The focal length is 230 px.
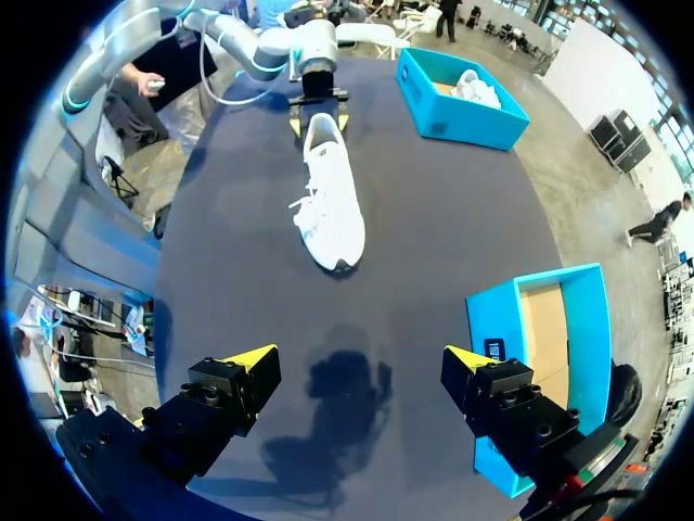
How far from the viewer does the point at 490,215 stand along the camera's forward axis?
445mm

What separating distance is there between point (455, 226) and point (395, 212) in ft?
0.419

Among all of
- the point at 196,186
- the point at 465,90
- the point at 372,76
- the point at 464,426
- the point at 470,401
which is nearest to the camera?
the point at 470,401

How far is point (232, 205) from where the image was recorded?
41.4 centimetres

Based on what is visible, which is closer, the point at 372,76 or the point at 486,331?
the point at 486,331

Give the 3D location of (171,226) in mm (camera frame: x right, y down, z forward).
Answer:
(-447, -95, 392)

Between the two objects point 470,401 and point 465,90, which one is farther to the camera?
point 465,90

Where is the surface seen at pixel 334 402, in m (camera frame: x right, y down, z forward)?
(-0.045, 0.219, 0.322)

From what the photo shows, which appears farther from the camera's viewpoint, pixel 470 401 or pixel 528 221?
pixel 528 221

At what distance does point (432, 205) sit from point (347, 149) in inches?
9.04

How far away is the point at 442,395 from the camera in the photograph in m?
0.332

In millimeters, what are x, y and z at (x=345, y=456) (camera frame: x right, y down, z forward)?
(-29, 324, 291)

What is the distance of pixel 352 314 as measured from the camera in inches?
14.47

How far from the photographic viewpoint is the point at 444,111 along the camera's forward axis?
41.5cm

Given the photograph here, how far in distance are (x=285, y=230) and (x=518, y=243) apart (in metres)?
0.499

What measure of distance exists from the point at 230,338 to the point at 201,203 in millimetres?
311

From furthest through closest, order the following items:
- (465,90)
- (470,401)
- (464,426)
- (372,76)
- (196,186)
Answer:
(372,76) > (465,90) > (196,186) > (464,426) > (470,401)

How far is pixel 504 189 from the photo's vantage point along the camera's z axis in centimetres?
47.5

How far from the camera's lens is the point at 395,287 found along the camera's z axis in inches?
15.17

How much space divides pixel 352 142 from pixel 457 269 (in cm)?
36.6

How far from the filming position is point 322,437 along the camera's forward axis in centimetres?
30.0

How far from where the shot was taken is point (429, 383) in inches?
13.33

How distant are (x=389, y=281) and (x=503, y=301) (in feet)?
0.625
